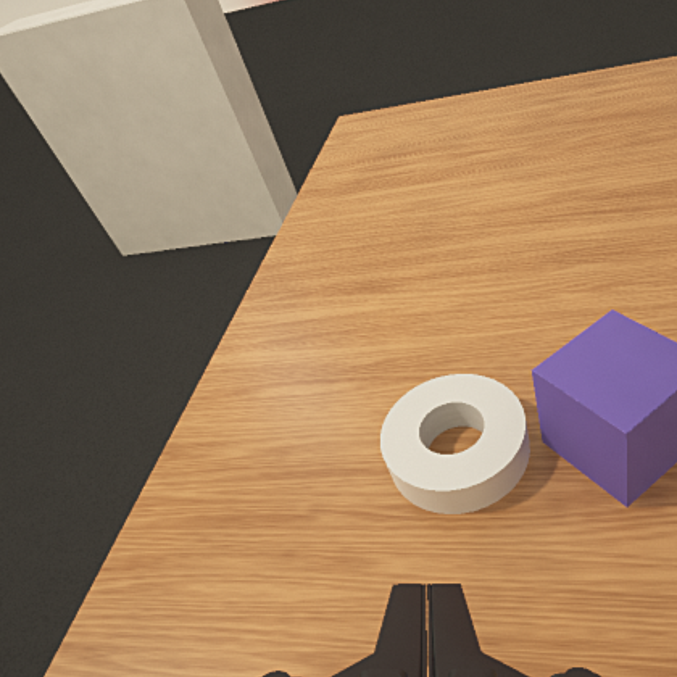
Input: To line the hand up with the block, how far left or right, and how far up or down (mm)? A rough figure will do.
Output: 78 mm right and 11 mm up, then it's aligned.
Input: Is the gripper lined up with the roll of tape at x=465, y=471 to within 14 mm? Write 1 for yes and 0 for no.
Output: 0
Input: Which way is the point at x=160, y=473 from the gripper, left or right?
Output: I'd say left.
Input: how much left or right till im lined up with the point at x=585, y=245
Answer in mm. A rough figure will do.
Output: It's 107 mm right.
